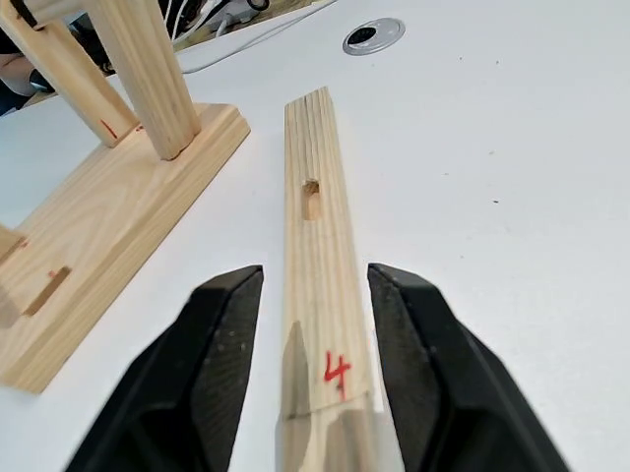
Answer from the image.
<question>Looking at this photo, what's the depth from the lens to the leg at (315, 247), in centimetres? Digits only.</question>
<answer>16.2</answer>
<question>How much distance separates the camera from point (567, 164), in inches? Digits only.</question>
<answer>6.1</answer>
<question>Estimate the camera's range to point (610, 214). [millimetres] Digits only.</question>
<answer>136</answer>
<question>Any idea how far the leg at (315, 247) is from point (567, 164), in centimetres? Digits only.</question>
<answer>13.8</answer>
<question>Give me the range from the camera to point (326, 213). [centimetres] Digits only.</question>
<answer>17.1</answer>
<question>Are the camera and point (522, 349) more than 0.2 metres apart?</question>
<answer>no</answer>
